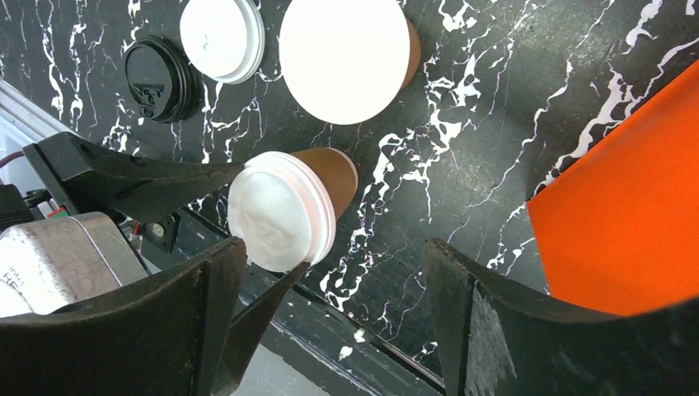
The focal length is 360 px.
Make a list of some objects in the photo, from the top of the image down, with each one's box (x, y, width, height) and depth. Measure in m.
- white round lid: [279, 0, 131, 125], 0.222 m
- white round lid: [180, 0, 84, 83], 0.338 m
- black plastic cup lid: [124, 37, 77, 86], 0.377 m
- orange sheet: [528, 62, 171, 253], 0.168 m
- white round lid: [228, 152, 107, 120], 0.246 m

